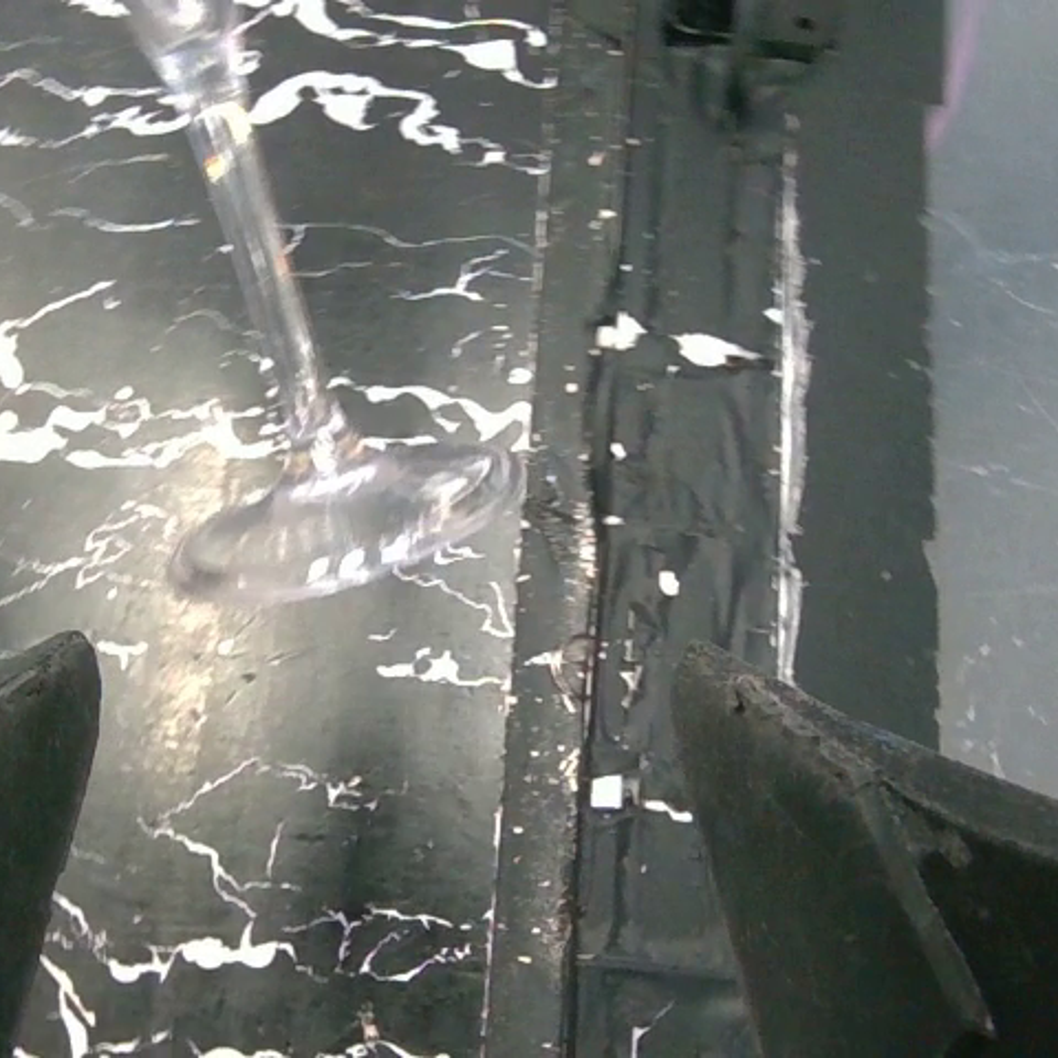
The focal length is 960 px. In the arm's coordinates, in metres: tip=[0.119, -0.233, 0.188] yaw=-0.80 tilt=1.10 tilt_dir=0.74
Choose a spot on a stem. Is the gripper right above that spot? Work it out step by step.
Stem: at (223, 137)
Going straight down, the gripper lands at: (363, 708)
Offset right in the picture ≈ -0.055 m
Offset up in the picture ≈ 0.212 m
Picture right, in the arm's axes = (cos(yaw), sin(yaw)) = (cos(-0.80), sin(-0.80)) = (0.697, -0.717)
Picture up, in the arm's axes = (-sin(yaw), cos(yaw)) = (0.717, 0.697)
Move = offset right × picture right + offset up × picture up = -0.055 × (0.697, -0.717) + 0.212 × (0.717, 0.697) = (0.114, 0.187) m
New position = tip + move = (0.119, -0.233) + (0.114, 0.187) = (0.233, -0.046) m
Length of the move = √(0.114² + 0.187²) = 0.219 m
Lined up (within 0.02 m)? 0.219 ≥ 0.02, so no
